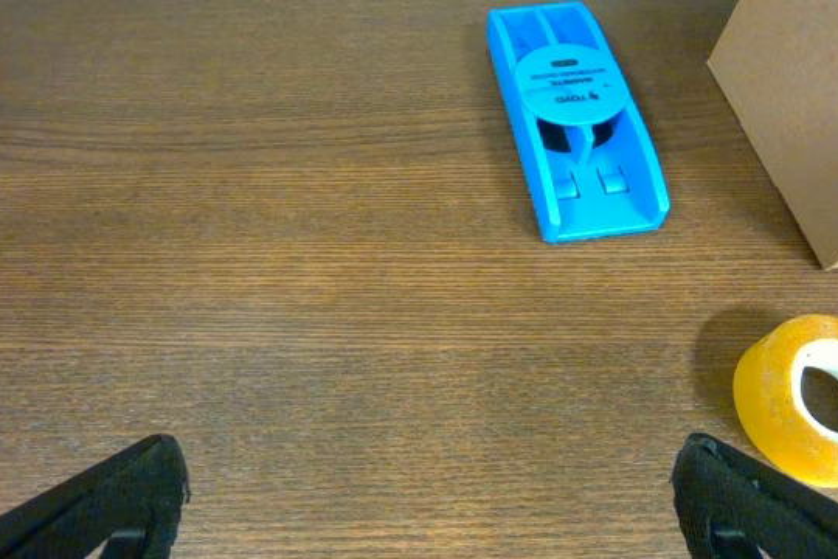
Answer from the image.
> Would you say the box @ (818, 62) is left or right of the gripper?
right
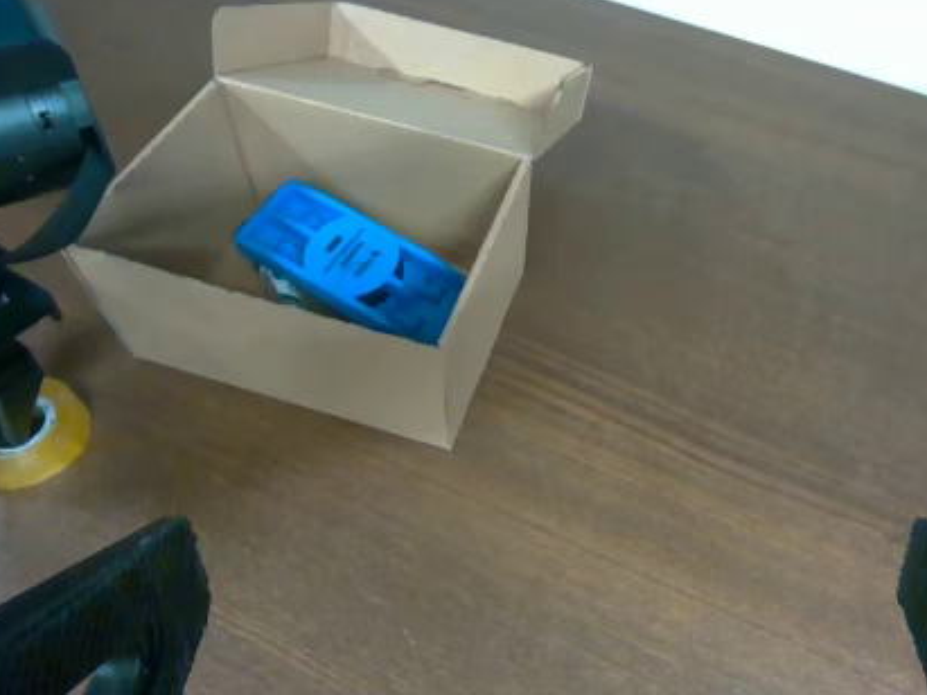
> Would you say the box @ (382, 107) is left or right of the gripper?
left
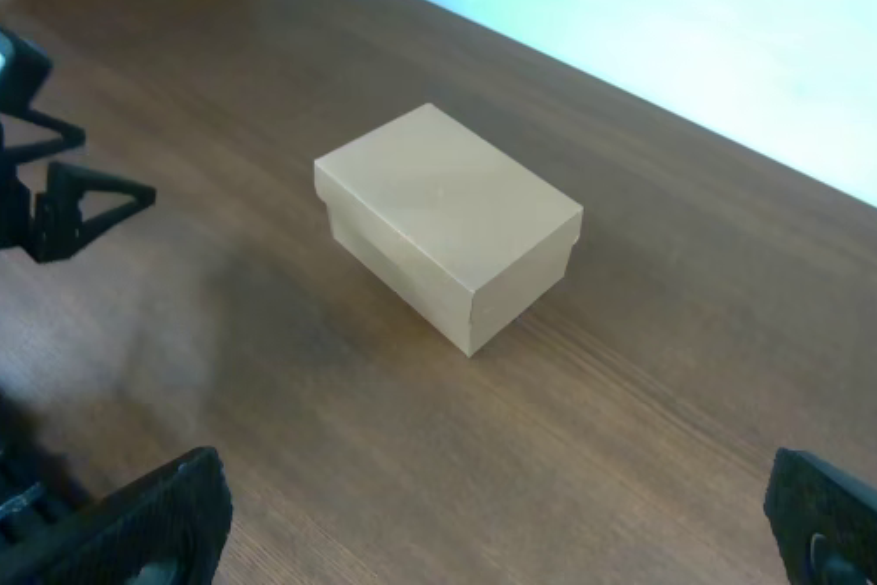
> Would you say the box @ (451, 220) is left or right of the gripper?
left
